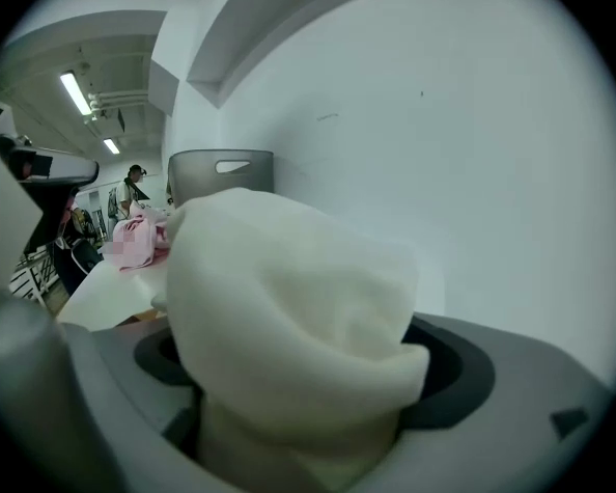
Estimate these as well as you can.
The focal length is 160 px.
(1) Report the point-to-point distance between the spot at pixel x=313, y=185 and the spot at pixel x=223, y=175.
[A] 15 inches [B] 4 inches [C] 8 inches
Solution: C
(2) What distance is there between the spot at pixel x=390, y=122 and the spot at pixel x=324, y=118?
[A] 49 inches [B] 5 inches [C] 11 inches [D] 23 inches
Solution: B
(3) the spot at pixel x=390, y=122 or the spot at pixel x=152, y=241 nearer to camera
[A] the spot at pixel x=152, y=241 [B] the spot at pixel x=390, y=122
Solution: B
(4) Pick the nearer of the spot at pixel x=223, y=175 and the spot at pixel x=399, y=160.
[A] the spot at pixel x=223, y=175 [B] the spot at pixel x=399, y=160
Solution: B
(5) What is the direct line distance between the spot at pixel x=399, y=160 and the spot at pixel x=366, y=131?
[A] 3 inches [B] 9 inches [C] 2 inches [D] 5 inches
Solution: A
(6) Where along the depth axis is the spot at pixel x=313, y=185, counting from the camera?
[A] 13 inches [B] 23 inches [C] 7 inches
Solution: A
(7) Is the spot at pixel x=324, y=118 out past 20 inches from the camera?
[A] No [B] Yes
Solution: A
